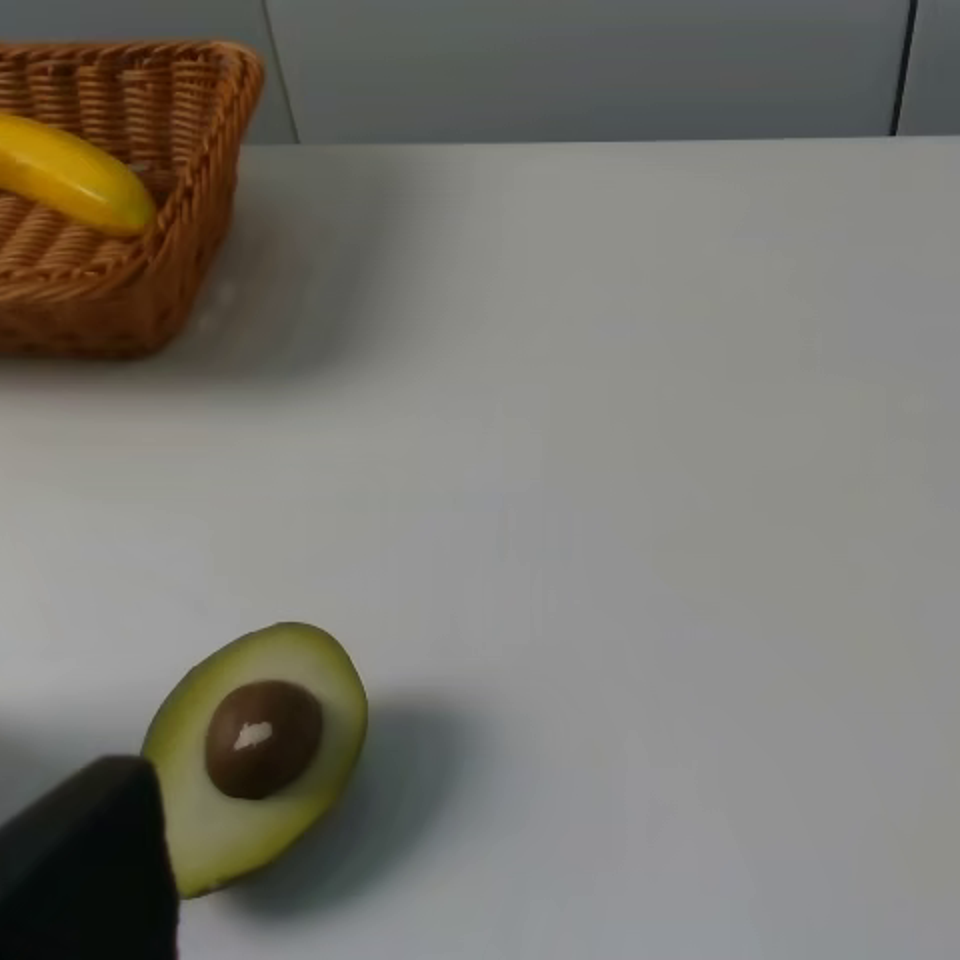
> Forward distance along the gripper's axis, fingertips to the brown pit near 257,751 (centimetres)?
21.9 centimetres
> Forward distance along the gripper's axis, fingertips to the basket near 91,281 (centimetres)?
39.5 centimetres
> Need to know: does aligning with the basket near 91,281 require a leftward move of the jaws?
yes
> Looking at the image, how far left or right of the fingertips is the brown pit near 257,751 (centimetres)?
10.7 centimetres to the left
